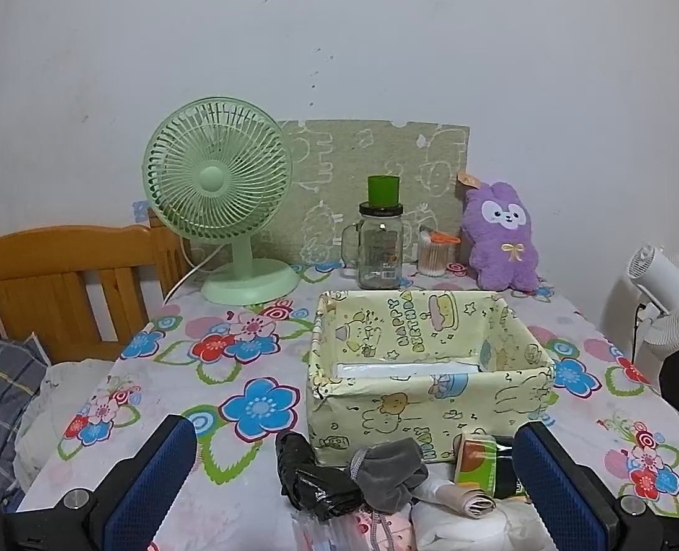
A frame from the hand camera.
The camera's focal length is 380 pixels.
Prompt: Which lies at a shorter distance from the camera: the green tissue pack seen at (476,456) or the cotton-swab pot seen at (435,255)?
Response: The green tissue pack

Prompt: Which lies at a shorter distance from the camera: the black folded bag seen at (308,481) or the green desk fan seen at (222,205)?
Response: The black folded bag

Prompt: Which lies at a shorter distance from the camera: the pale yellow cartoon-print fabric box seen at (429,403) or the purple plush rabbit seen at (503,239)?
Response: The pale yellow cartoon-print fabric box

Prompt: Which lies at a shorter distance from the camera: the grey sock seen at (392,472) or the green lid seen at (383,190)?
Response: The grey sock

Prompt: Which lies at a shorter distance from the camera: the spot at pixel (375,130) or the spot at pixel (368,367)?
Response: The spot at pixel (368,367)

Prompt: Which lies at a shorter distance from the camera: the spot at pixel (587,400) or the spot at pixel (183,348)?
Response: The spot at pixel (587,400)

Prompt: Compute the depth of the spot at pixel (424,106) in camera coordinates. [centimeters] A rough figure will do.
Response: Approx. 67 cm

